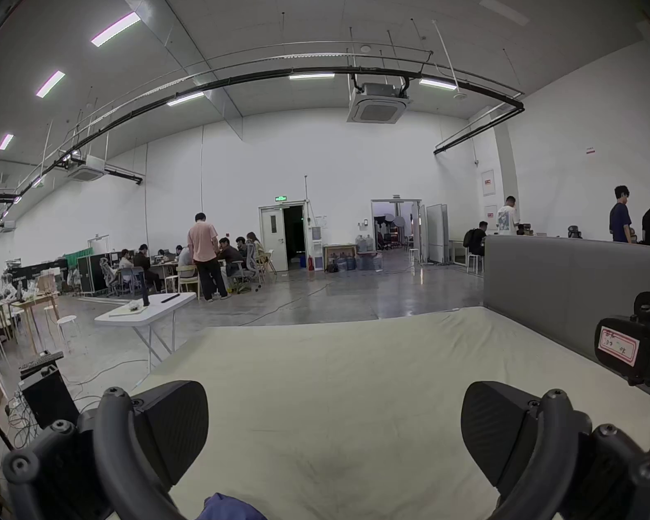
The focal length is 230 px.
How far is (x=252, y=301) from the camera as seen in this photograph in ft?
13.25

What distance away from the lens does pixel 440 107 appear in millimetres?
6192

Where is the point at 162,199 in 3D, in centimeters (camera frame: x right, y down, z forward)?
(-564.6, -214.2, 675.7)

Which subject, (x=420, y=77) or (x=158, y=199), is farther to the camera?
(x=158, y=199)

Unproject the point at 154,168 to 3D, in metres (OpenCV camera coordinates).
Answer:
(-6.100, -3.339, 6.610)

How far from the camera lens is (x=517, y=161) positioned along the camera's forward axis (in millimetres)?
5596

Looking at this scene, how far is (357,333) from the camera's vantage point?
1255 mm

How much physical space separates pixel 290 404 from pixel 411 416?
15.79 inches

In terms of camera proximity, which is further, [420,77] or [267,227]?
[267,227]

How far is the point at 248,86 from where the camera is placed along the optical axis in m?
5.00

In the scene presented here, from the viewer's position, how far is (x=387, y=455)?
0.44 metres

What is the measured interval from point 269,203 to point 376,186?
10.996ft

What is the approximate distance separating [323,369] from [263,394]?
0.27m

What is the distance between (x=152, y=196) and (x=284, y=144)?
5.03 meters

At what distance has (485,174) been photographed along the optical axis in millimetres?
6543

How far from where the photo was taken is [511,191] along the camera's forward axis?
585.5 cm

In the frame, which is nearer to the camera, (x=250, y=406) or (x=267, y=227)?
(x=250, y=406)

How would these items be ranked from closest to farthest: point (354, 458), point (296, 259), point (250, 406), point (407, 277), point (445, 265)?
point (354, 458) < point (250, 406) < point (407, 277) < point (445, 265) < point (296, 259)

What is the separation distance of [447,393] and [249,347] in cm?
96.0

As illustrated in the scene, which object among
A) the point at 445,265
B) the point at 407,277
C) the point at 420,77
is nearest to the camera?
the point at 420,77

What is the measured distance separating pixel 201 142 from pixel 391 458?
8.80 m

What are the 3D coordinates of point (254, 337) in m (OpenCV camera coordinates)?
(-0.413, 0.449, 1.273)

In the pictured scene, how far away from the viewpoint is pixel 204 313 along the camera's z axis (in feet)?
10.97
